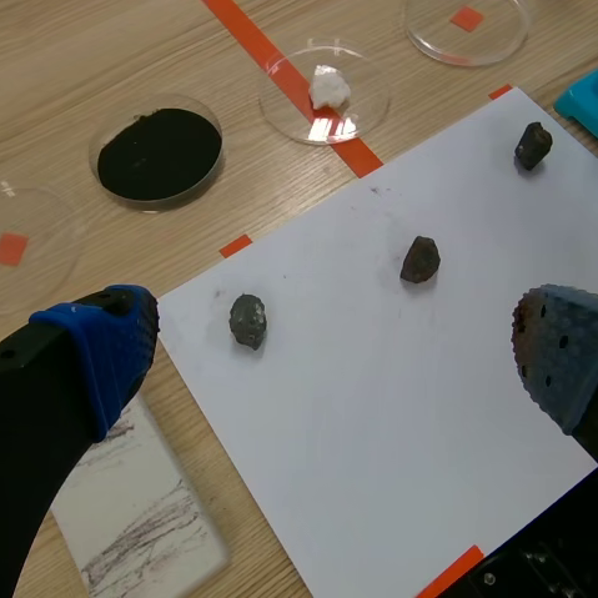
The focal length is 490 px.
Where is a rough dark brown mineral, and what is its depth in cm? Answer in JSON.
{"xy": [422, 260], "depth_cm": 27.1}
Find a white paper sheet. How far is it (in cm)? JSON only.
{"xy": [386, 438], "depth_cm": 25.2}
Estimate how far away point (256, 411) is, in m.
0.259
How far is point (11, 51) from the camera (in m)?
0.368
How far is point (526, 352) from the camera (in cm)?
10.9
